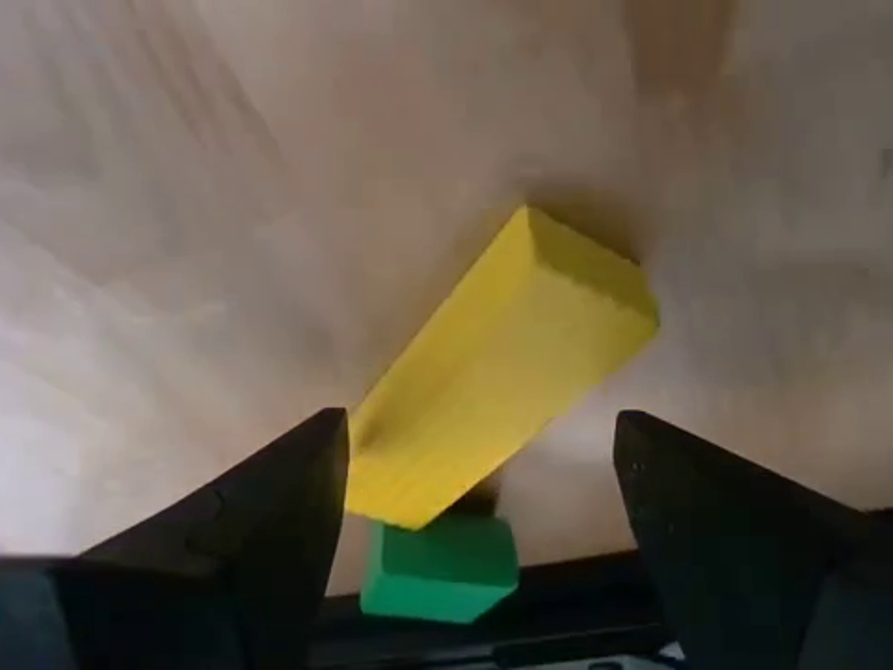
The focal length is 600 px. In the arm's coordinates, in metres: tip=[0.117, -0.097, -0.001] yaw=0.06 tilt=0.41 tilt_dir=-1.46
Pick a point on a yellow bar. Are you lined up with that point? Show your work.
Yellow bar: pixel (501, 363)
Going straight down, the gripper lands at: (482, 445)
Gap right in the picture: about 0.000 m
Gap up in the picture: about 0.024 m
Picture right, in the arm's axes = (cos(yaw), sin(yaw)) = (cos(0.06), sin(0.06)) = (0.998, 0.060)
Picture up, in the arm's axes = (-sin(yaw), cos(yaw)) = (-0.060, 0.998)
Move = gap right * picture right + gap up * picture up = 0.000 * (0.998, 0.060) + 0.024 * (-0.060, 0.998) = (-0.001, 0.024) m
Target = tip + move = (0.117, -0.097) + (-0.001, 0.024) = (0.116, -0.073) m
Length of the move = sqrt((-0.001)^2 + 0.024^2) = 0.024 m
Lined up (within 0.02 m)? 0.024 >= 0.02, so no
